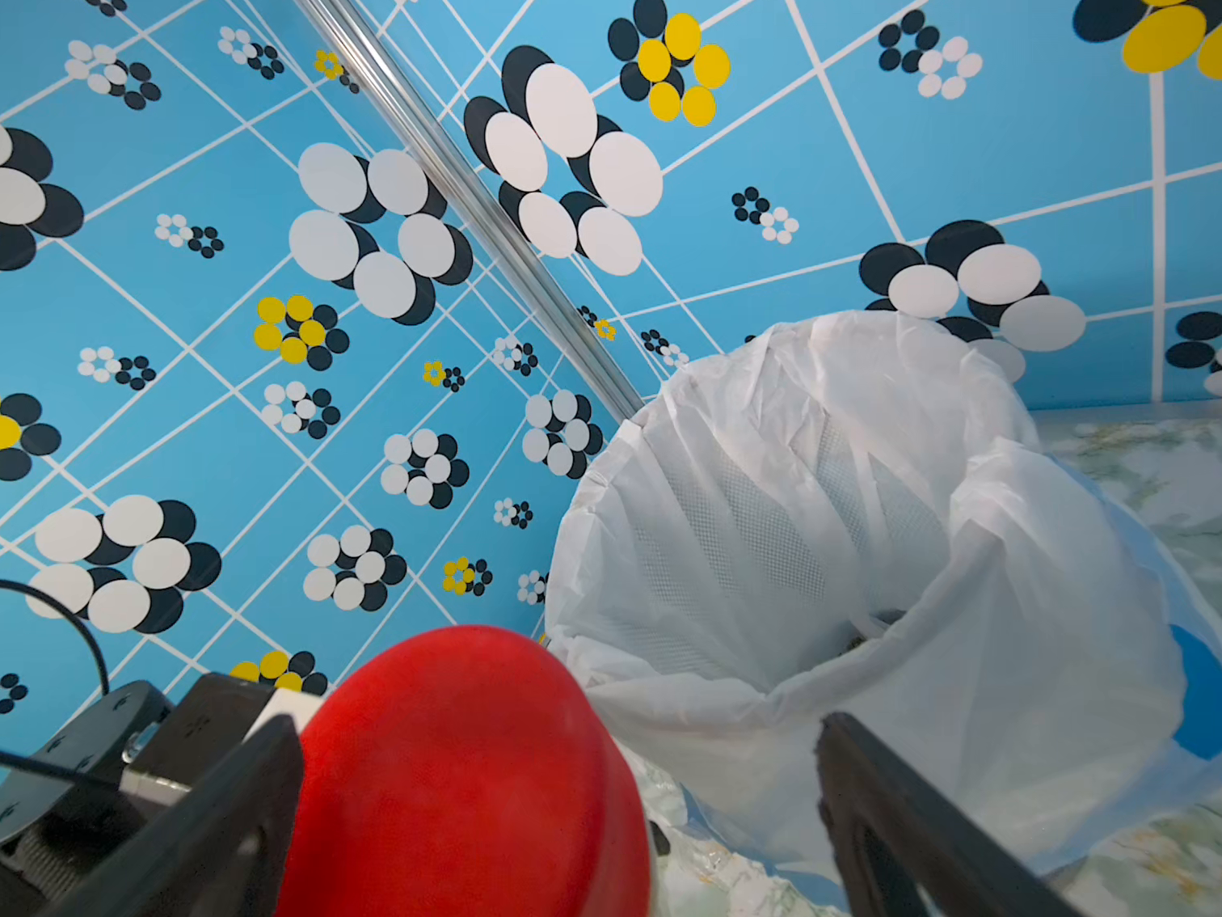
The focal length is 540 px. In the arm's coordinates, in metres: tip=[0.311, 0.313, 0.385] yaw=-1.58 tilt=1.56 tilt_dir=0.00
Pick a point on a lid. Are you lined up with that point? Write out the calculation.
Lid: at (469, 786)
Going straight down, the gripper lands at: (548, 744)
Offset right in the picture ≈ -0.011 m
Offset up in the picture ≈ -0.006 m
Picture right, in the arm's axes = (cos(yaw), sin(yaw)) = (cos(-1.58), sin(-1.58)) = (-0.009, -1.000)
Picture up, in the arm's axes = (-sin(yaw), cos(yaw)) = (1.000, -0.009)
Move = offset right × picture right + offset up × picture up = -0.011 × (-0.009, -1.000) + (-0.006) × (1.000, -0.009) = (-0.006, 0.011) m
Goal = tip + move = (0.311, 0.313) + (-0.006, 0.011) = (0.305, 0.324) m
Length of the move = √((-0.006)² + 0.011²) = 0.013 m
Lined up (within 0.02 m)? 0.013 < 0.02, so yes
